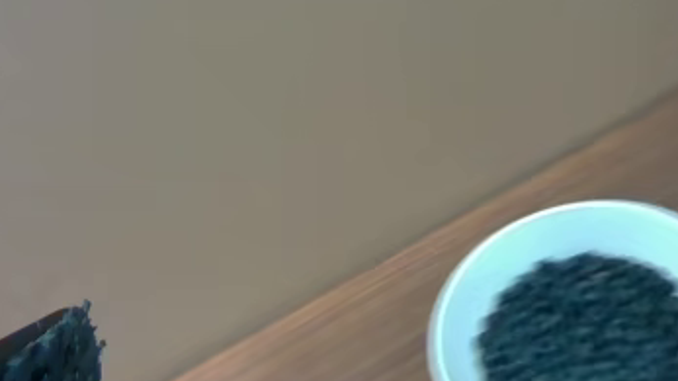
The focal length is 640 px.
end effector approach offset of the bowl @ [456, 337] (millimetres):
211
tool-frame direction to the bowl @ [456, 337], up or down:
down
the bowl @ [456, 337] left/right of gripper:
right
